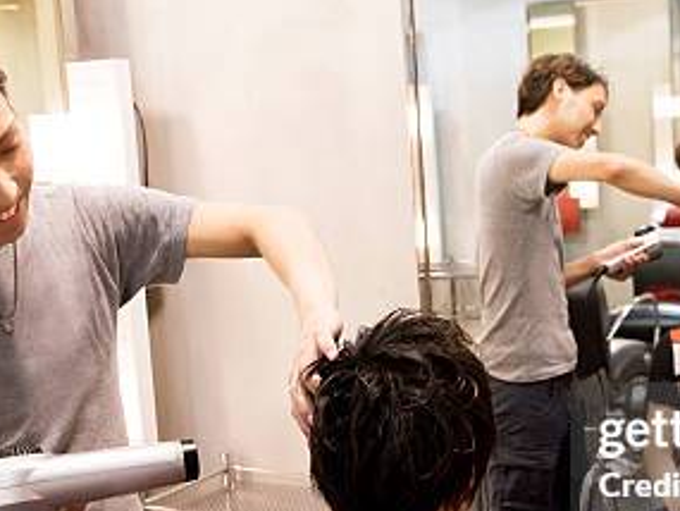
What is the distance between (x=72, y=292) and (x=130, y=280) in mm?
101

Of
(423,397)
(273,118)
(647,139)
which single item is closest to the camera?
(423,397)

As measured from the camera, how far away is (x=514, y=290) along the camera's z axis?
1.83 metres

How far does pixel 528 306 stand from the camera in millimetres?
1814

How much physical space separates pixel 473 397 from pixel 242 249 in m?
0.42

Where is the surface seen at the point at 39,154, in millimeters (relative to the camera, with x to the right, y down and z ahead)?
(-507, -171, 2087)

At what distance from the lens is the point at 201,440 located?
2.18m

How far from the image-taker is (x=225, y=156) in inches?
81.9

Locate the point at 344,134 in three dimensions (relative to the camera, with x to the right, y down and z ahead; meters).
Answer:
(0.01, -0.20, 1.97)

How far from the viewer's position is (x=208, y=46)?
2068mm

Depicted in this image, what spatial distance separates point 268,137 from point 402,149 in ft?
0.81

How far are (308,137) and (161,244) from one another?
0.64 m

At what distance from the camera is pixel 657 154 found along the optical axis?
1.70m

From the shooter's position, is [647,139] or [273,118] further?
[273,118]

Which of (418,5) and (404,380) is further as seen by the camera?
(418,5)

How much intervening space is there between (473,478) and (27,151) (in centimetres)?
56

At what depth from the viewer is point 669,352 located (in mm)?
1716

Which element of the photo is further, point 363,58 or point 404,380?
point 363,58

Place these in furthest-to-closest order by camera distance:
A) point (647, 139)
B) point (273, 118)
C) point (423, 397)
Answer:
point (273, 118) > point (647, 139) > point (423, 397)

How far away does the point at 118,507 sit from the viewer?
4.48 ft

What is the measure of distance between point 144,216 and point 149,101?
77 cm

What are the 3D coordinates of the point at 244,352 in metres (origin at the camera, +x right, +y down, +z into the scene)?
(-0.17, 0.17, 2.11)

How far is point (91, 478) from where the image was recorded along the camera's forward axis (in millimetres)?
1107
